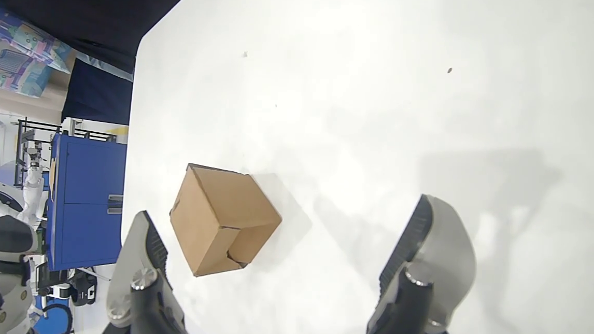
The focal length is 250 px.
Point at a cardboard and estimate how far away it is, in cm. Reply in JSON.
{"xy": [222, 218], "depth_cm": 22.6}
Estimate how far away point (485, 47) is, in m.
0.16
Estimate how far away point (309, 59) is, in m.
0.26
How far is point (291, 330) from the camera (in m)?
0.26
